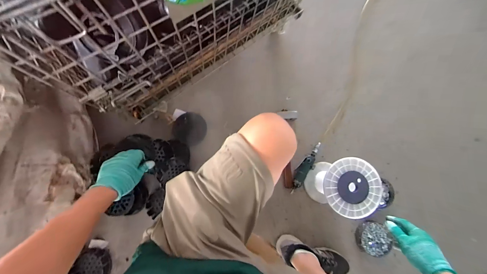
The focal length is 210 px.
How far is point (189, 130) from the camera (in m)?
0.869
